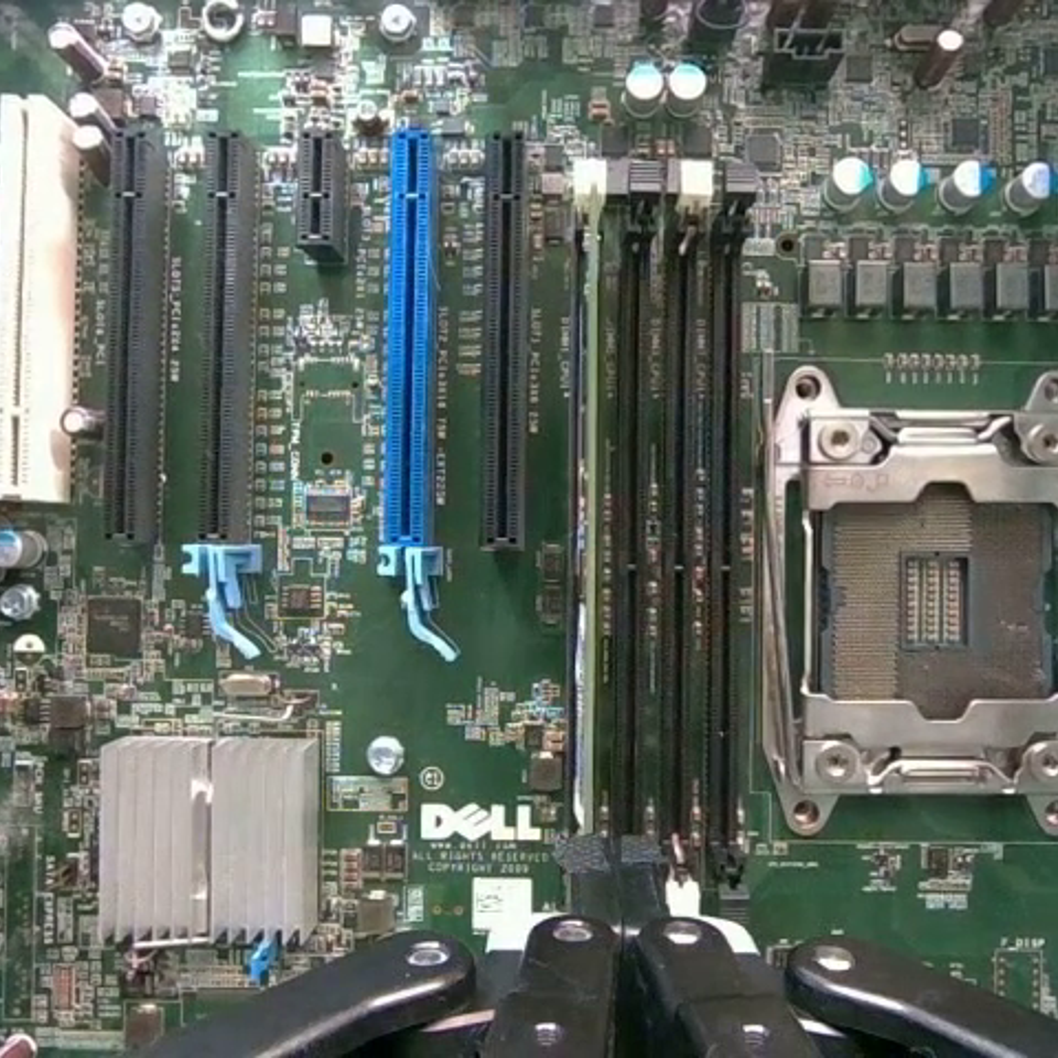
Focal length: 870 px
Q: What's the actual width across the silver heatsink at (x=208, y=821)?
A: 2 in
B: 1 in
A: A
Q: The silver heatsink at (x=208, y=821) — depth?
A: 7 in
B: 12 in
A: A
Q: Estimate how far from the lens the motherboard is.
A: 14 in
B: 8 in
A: B
